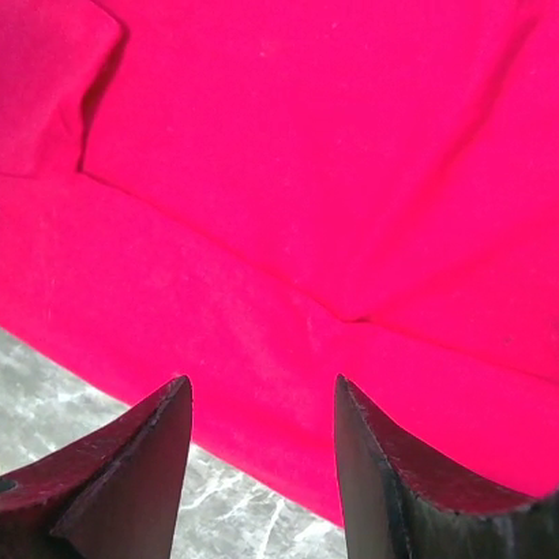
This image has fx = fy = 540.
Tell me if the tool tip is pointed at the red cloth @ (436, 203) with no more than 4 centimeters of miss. no
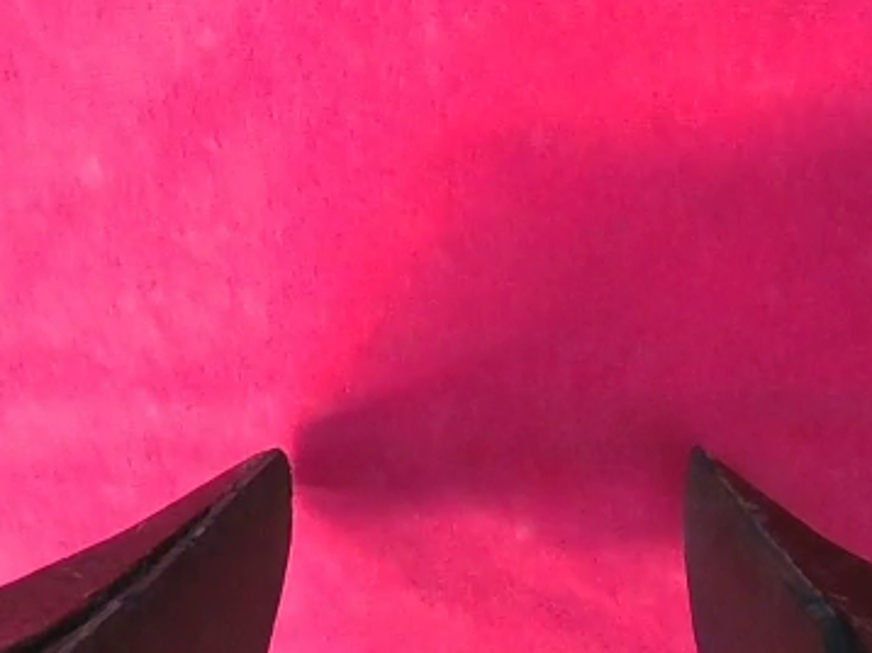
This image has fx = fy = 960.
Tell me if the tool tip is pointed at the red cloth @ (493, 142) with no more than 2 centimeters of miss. no
